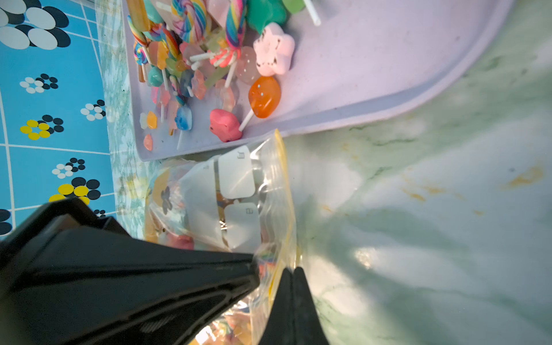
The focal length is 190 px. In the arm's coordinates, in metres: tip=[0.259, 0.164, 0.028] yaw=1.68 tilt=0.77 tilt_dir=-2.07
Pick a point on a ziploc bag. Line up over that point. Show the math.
Ziploc bag: pixel (219, 204)
Spot straight below the gripper: (311, 260)
Gap right in the picture ~ -0.042 m
Gap up in the picture ~ 0.031 m
Picture right, in the arm's axes = (cos(yaw), sin(yaw)) = (cos(1.68), sin(1.68)) = (-0.109, 0.994)
Picture up, in the arm's axes = (-sin(yaw), cos(yaw)) = (-0.994, -0.109)
Move = gap right * picture right + gap up * picture up = -0.042 * (-0.109, 0.994) + 0.031 * (-0.994, -0.109) = (-0.026, -0.045) m
Target = tip + move = (0.259, 0.164) + (-0.026, -0.045) = (0.233, 0.119) m
Distance to move = sqrt((-0.026)**2 + (-0.045)**2) = 0.052 m
Already lined up (within 0.02 m)? 0.052 >= 0.02, so no
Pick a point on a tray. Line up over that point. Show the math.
Tray: pixel (386, 53)
Spot straight below the gripper: (311, 260)
Gap right in the picture ~ 0.038 m
Gap up in the picture ~ 0.095 m
Picture right, in the arm's axes = (cos(yaw), sin(yaw)) = (cos(1.68), sin(1.68)) = (-0.109, 0.994)
Picture up, in the arm's axes = (-sin(yaw), cos(yaw)) = (-0.994, -0.109)
Move = gap right * picture right + gap up * picture up = 0.038 * (-0.109, 0.994) + 0.095 * (-0.994, -0.109) = (-0.099, 0.027) m
Target = tip + move = (0.259, 0.164) + (-0.099, 0.027) = (0.160, 0.191) m
Distance to move = sqrt((-0.099)**2 + 0.027**2) = 0.103 m
Already lined up (within 0.02 m)? 0.103 >= 0.02, so no
